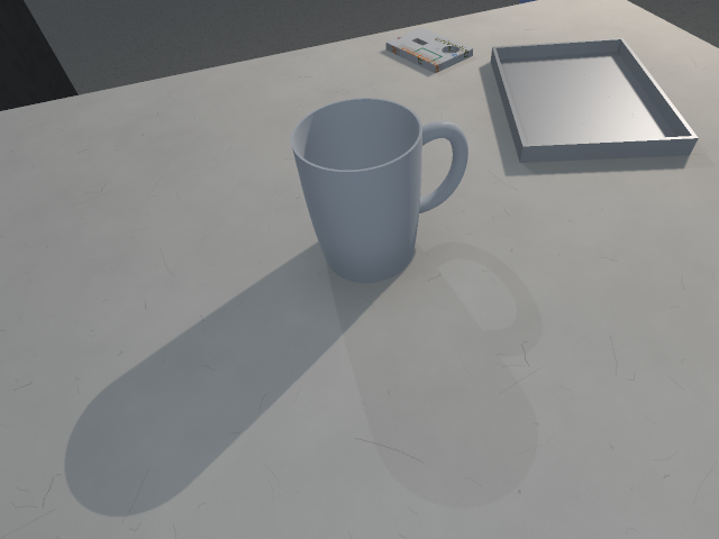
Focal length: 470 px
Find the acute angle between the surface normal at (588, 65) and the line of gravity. 0 deg.
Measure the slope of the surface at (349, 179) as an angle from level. 90 deg.
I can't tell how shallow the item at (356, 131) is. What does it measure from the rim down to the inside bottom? 3 inches.
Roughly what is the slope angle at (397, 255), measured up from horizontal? 84 deg.
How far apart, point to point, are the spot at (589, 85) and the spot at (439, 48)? 6 inches.
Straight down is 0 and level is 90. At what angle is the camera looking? 42 deg.
